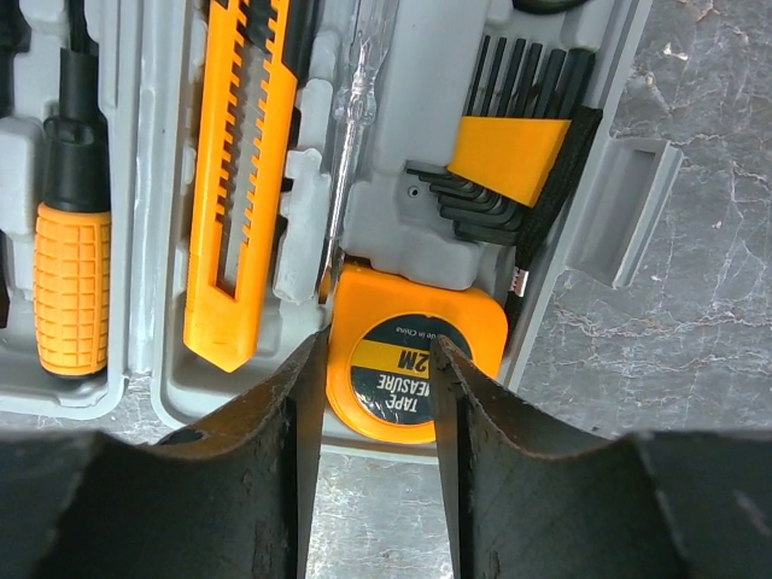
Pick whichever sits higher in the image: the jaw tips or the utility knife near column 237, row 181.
The utility knife near column 237, row 181.

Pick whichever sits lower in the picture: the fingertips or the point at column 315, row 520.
The point at column 315, row 520.

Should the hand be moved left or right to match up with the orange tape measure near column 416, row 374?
Right.

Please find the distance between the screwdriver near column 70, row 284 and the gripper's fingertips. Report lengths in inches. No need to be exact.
Approximately 4 in.

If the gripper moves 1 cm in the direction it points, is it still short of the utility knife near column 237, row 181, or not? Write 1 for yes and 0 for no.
1

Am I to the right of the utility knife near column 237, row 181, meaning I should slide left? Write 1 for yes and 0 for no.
1

